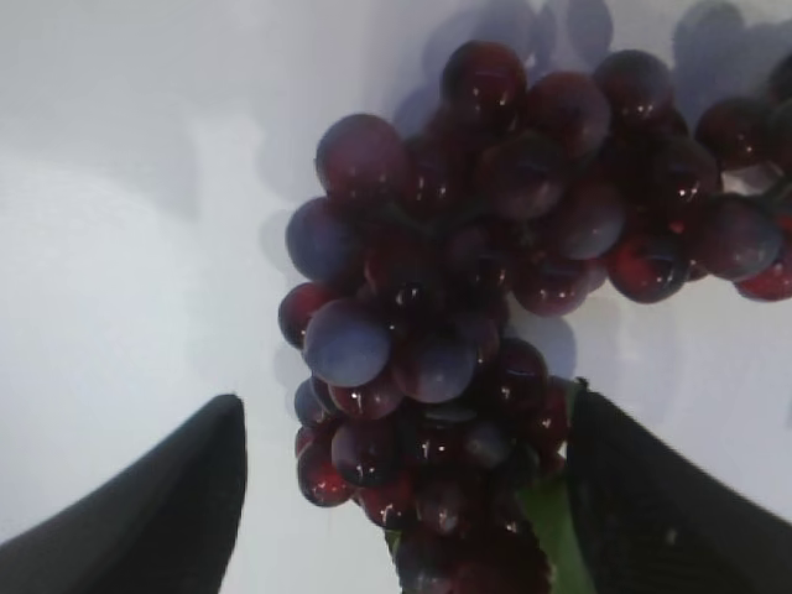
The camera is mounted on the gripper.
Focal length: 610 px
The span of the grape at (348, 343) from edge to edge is 1.8 centimeters.
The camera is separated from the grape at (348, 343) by 11.9 centimeters.
